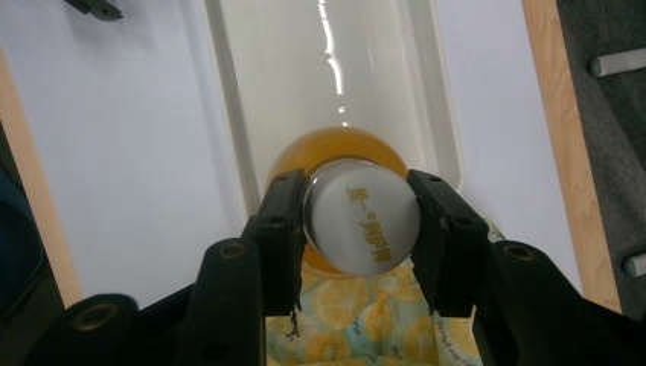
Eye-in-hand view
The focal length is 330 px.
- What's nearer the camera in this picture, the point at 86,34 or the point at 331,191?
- The point at 331,191, it seems.
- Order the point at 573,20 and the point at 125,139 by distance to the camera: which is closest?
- The nearer one is the point at 125,139.
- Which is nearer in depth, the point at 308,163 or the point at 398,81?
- Looks like the point at 308,163.
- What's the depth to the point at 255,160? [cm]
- I'd say 30 centimetres.
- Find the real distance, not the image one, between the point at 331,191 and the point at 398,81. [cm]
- 27 centimetres
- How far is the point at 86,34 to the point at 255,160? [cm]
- It comes to 17 centimetres.
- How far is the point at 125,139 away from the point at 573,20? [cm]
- Straight line: 144 centimetres.
